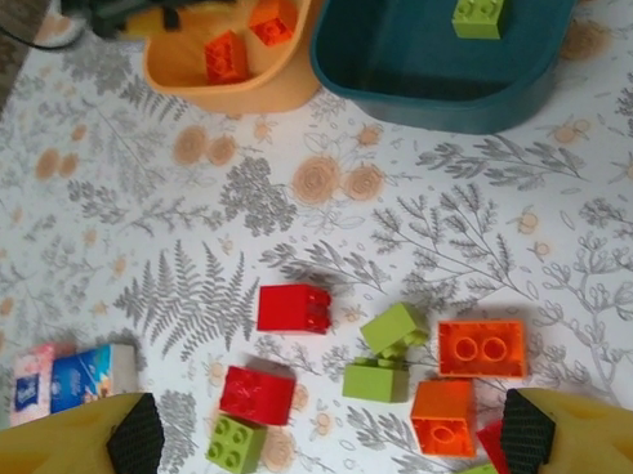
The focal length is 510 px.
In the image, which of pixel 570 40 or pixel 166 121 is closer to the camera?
pixel 570 40

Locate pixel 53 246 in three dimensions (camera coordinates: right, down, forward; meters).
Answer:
(-0.276, 0.010, 0.531)

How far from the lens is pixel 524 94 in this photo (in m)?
0.280

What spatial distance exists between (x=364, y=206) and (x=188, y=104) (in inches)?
8.90

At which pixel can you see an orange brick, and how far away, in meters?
(481, 349), 0.289 meters

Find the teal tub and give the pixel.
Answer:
(424, 95)

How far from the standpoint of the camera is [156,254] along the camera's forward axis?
456mm

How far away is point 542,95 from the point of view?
0.306 m

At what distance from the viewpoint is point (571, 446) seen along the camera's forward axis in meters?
0.070

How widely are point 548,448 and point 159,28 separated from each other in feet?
1.320

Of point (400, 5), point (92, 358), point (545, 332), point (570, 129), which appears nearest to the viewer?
point (545, 332)

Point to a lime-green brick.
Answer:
[392, 327]

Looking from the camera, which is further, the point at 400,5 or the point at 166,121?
the point at 166,121

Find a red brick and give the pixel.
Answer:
(292, 309)

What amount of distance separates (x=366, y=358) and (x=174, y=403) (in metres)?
0.180

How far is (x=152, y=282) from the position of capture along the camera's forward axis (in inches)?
17.69

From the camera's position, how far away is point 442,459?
11.82 inches

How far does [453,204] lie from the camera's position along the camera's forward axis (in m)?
0.338

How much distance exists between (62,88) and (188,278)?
0.341 metres

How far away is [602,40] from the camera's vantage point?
318 mm

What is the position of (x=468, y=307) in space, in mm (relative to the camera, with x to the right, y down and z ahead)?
(96, 44, 316)
